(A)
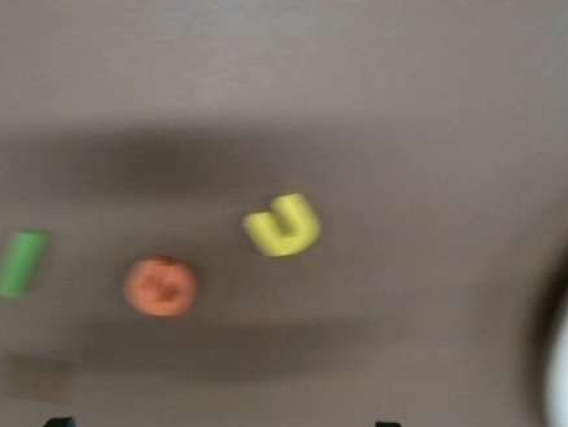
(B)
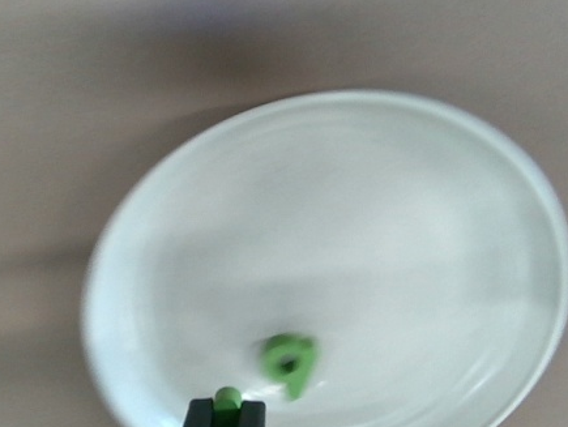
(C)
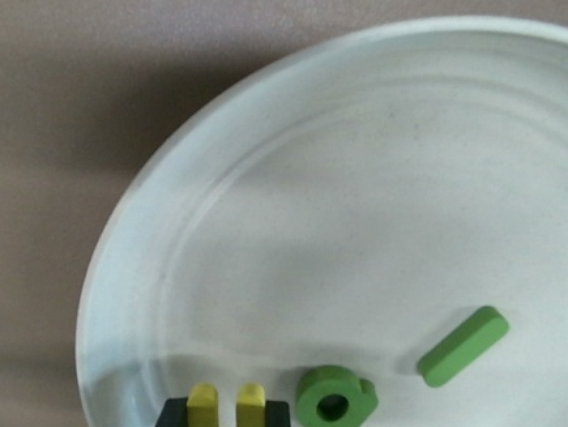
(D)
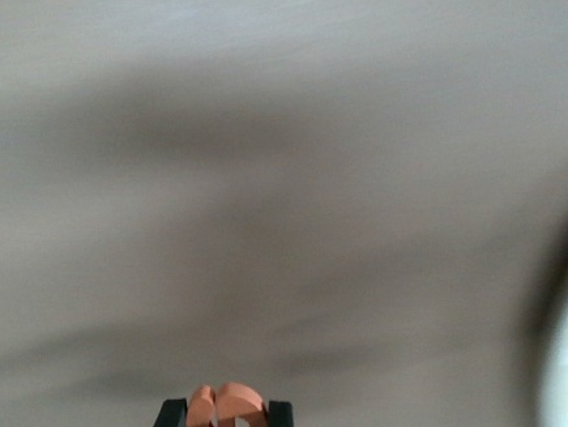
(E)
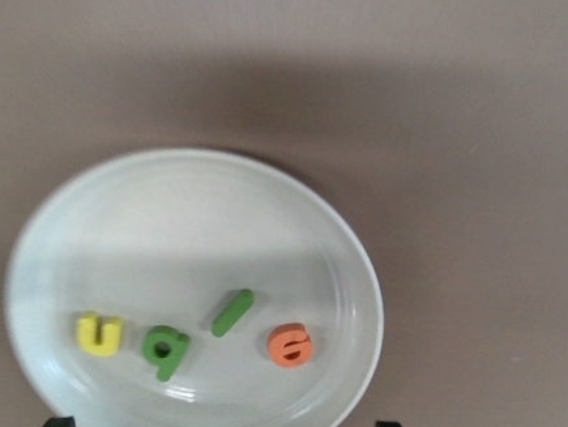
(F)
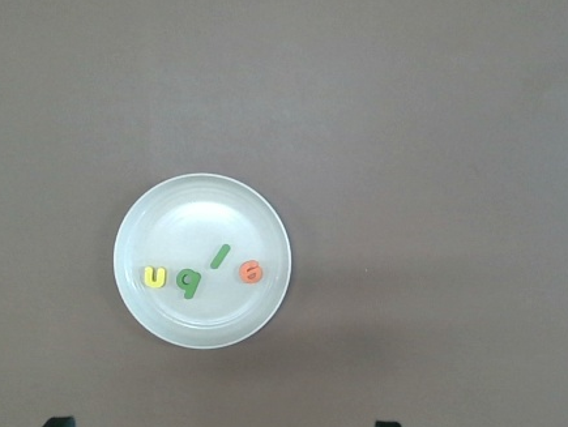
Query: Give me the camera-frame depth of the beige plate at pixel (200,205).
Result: 57.6cm.
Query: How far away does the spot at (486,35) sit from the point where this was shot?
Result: 58.4cm.
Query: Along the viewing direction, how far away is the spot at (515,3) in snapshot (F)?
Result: 58.3cm.
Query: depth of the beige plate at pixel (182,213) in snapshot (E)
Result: 26.6cm.
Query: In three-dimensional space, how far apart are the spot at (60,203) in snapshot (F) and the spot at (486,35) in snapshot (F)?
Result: 51.7cm.
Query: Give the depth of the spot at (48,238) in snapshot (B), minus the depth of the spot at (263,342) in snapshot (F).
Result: -38.6cm.
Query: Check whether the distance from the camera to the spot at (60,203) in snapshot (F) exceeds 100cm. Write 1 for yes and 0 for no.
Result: 0
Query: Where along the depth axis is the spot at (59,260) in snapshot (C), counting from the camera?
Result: 15.7cm.
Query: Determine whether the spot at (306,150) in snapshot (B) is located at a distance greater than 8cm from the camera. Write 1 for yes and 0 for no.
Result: 1
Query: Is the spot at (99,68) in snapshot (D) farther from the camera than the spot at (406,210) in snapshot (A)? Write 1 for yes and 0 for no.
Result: 0
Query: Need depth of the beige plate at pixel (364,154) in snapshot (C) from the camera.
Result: 14.6cm.
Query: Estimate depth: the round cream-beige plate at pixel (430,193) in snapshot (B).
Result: 20.9cm.
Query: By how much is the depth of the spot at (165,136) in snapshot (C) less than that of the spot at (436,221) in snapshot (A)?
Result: 9.0cm.
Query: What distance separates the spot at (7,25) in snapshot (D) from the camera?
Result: 15.4cm.
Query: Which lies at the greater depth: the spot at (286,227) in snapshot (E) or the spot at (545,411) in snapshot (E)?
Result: The spot at (545,411) in snapshot (E).
